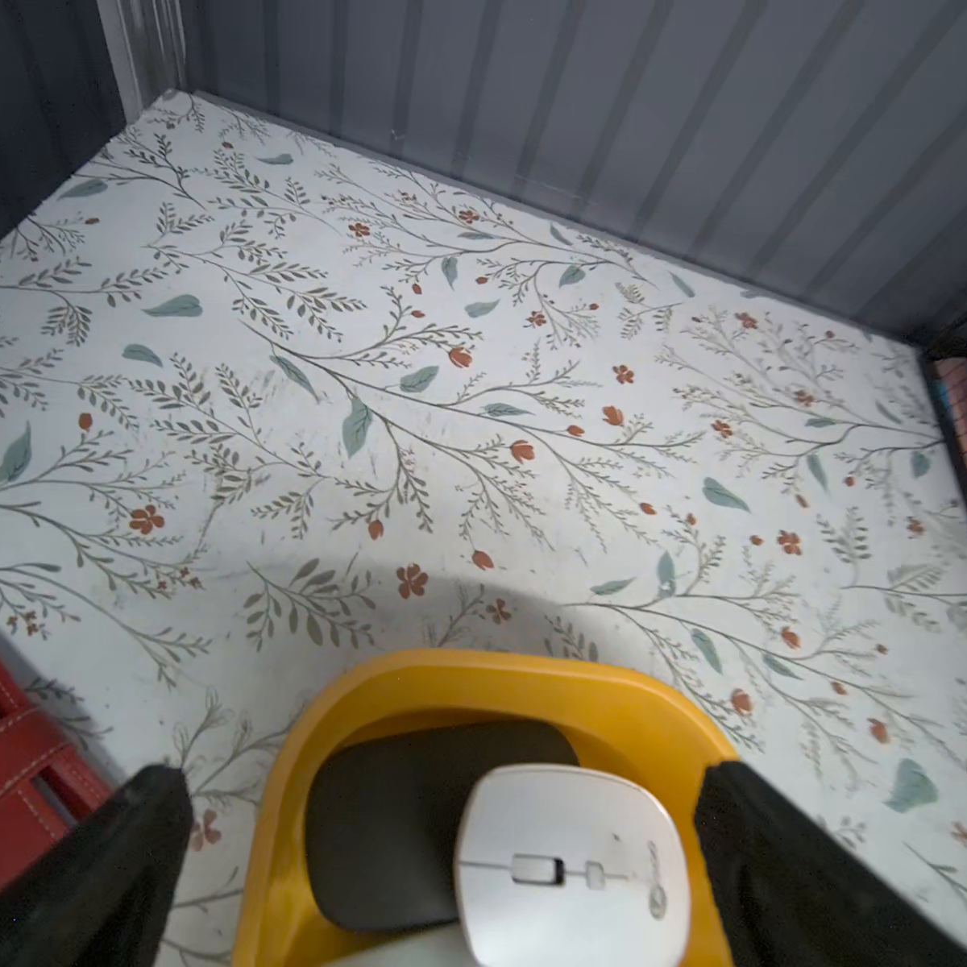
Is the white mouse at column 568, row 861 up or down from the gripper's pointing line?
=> The gripper should go down.
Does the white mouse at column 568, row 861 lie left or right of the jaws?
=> From what I can see, right.
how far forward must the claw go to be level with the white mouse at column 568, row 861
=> 3.9 cm along the approach axis.
